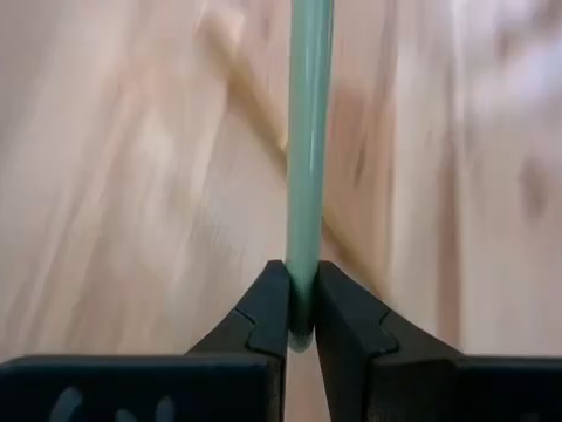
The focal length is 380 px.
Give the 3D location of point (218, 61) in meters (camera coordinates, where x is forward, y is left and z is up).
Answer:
(0.157, 0.026, 0.062)

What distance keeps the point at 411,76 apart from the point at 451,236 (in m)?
0.091

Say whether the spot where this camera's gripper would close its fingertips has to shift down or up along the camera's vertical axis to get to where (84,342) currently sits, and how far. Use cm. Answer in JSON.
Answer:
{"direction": "down", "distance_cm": 1.8}

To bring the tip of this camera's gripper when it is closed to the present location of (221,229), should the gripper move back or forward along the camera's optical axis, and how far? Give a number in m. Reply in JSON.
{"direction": "forward", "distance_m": 0.027}

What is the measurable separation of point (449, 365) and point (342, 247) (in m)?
0.119

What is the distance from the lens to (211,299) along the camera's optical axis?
0.127 meters

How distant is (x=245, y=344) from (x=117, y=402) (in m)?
0.029

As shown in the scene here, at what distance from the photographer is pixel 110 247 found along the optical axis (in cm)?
11.8

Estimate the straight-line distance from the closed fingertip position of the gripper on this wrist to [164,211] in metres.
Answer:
0.054

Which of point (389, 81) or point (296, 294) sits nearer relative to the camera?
point (296, 294)

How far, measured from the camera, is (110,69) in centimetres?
13.4

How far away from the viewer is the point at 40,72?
0.123 meters

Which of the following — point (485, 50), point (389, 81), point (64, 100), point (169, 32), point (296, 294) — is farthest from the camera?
point (485, 50)

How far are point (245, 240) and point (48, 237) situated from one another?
0.207 ft

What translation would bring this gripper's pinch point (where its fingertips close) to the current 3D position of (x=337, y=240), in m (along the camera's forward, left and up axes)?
(0.048, -0.017, 0.008)

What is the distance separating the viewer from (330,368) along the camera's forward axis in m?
0.079

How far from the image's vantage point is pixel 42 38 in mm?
126

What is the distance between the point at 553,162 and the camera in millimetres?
255

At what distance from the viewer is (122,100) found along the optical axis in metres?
0.133

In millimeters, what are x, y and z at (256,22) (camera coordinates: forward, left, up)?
(173, 11, 86)

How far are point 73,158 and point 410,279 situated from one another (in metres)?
0.142

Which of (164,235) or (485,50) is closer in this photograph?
(164,235)

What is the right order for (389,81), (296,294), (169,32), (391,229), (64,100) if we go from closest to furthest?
(296,294) → (64,100) → (169,32) → (391,229) → (389,81)

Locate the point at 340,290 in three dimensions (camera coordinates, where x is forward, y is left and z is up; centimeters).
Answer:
(8.5, -1.3, -1.8)

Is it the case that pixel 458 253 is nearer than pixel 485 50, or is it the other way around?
pixel 458 253

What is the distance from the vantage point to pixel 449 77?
228mm

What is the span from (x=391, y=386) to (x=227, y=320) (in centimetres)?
3.0
